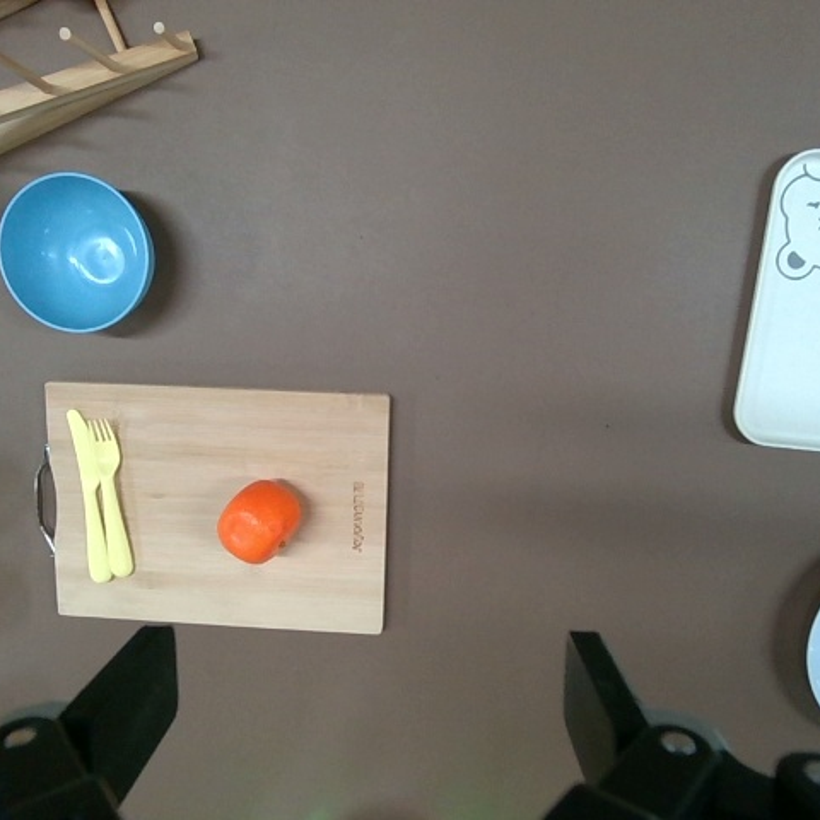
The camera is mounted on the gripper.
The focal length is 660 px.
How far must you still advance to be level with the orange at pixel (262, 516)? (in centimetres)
40.3 cm.
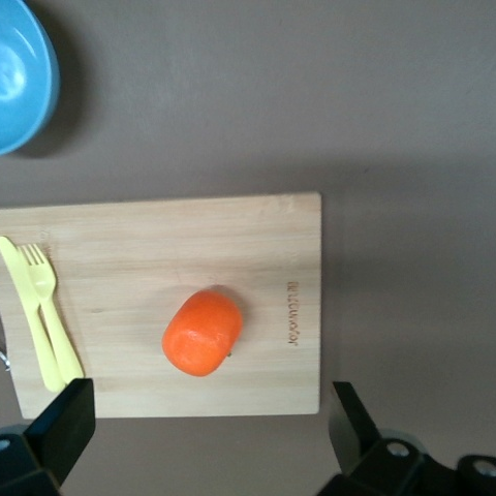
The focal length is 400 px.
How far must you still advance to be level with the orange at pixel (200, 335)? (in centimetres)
16.7 cm.
